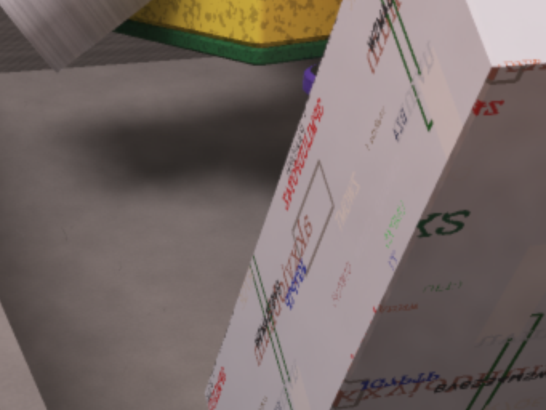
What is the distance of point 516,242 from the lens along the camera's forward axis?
14.21 inches

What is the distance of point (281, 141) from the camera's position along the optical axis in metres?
0.758

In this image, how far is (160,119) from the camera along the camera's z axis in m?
0.776

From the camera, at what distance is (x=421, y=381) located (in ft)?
1.323

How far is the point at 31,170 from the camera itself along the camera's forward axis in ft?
2.364

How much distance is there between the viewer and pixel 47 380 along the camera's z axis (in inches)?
22.39

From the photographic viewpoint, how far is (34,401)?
32.4cm

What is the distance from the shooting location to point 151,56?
0.841m

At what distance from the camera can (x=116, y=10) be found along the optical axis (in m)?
0.658
